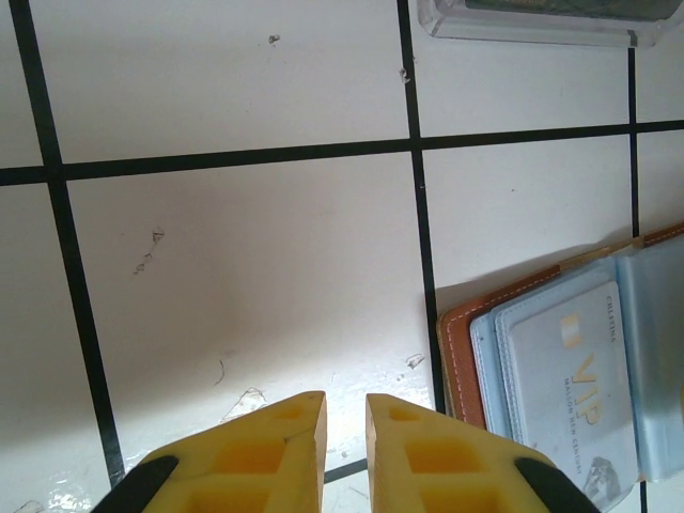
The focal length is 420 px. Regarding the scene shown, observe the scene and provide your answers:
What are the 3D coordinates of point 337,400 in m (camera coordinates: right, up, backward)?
(-0.001, -0.044, -0.132)

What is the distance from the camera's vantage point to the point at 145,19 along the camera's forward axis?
10.5cm

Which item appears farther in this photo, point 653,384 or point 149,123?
point 653,384

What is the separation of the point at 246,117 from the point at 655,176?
16.7cm

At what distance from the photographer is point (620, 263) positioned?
0.160m

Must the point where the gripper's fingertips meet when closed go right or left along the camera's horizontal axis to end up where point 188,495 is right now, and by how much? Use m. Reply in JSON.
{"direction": "left", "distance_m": 0.021}

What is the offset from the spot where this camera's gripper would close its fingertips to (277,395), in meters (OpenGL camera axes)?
(-0.020, -0.006, -0.031)

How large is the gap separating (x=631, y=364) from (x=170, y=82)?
190 millimetres

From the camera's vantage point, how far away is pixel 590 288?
155 millimetres

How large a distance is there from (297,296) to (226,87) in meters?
0.061

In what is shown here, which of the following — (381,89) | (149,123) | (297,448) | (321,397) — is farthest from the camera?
(381,89)

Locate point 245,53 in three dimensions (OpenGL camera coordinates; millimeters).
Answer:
(-26, 56, -114)

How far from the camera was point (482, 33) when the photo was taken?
5.40 inches

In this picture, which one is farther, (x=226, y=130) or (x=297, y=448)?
(x=226, y=130)

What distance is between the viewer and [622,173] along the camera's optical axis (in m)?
0.167

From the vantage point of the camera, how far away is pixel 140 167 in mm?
107

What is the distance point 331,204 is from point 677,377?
16.3 cm

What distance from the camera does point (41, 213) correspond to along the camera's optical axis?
3.96 inches

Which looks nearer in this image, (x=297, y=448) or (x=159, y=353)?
(x=297, y=448)

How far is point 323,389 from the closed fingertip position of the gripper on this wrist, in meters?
0.037

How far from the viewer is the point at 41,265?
3.99 inches

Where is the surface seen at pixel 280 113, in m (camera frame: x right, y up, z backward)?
(-0.017, 0.041, -0.118)

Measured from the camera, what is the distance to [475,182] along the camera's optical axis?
0.143m

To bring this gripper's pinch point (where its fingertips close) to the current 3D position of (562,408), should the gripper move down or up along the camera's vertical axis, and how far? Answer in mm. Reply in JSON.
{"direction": "down", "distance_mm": 20}

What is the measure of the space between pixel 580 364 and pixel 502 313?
1.69 inches

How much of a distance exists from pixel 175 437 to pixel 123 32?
0.349ft

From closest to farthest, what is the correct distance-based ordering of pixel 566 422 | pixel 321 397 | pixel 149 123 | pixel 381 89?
pixel 321 397 → pixel 149 123 → pixel 381 89 → pixel 566 422
